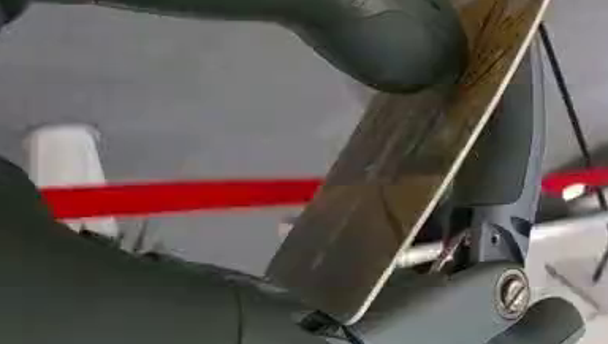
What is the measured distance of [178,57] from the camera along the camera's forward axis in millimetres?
2462

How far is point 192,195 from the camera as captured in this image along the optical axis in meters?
1.085

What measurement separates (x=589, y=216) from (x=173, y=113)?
2.046 meters

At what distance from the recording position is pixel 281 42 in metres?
2.495

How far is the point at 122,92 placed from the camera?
2.597 meters

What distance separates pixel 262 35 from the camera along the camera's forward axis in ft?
7.948

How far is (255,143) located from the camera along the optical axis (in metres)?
3.369

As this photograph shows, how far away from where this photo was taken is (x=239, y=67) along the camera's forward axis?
262.3 cm

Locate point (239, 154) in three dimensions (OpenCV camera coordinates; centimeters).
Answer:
(-29.4, -8.8, 345.6)

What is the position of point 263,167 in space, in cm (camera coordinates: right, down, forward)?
(-19.4, -2.8, 369.9)

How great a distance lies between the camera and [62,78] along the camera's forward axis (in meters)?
2.415

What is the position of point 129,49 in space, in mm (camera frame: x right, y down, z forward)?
(-547, -395, 2334)

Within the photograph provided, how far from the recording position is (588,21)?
2.890 m
